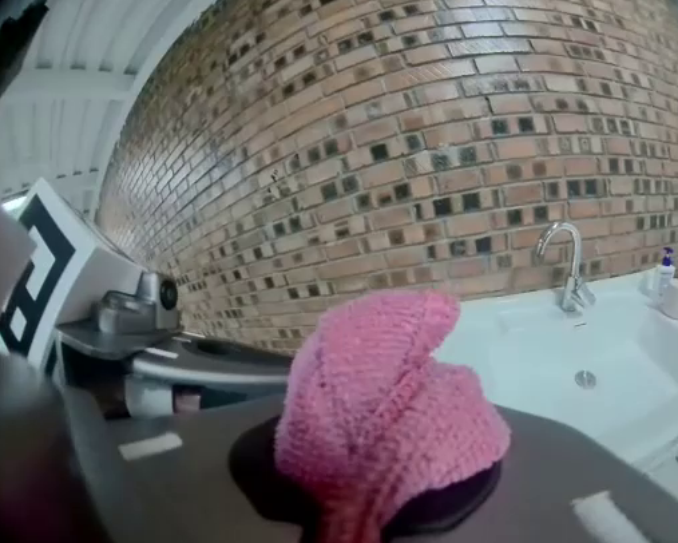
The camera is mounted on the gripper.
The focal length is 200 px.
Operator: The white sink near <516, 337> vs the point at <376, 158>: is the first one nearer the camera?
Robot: yes
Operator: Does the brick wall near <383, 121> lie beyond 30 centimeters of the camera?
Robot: yes
